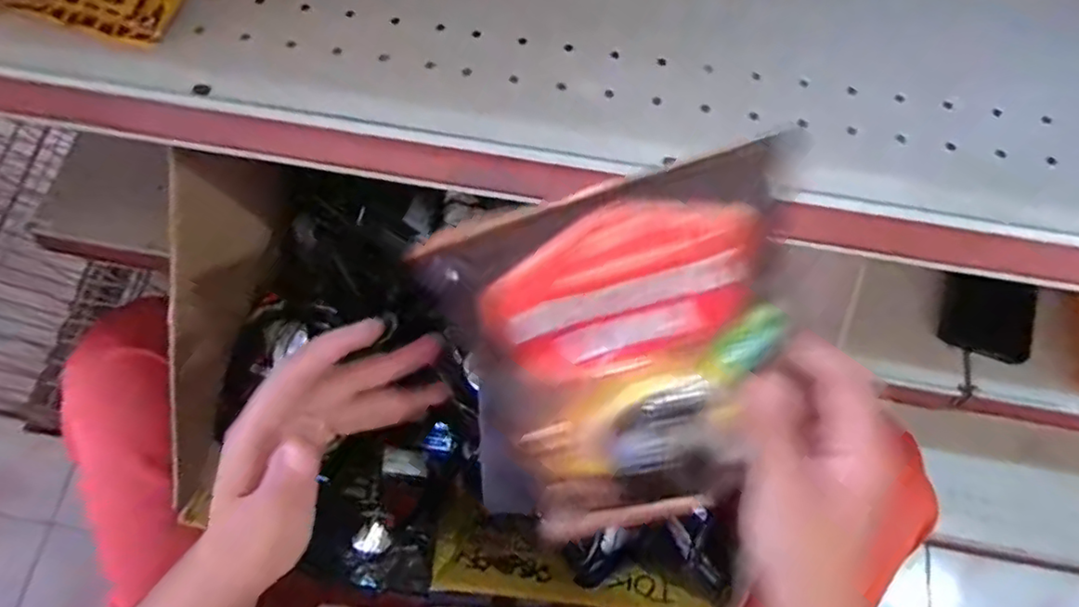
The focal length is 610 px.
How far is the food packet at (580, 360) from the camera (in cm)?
25.2
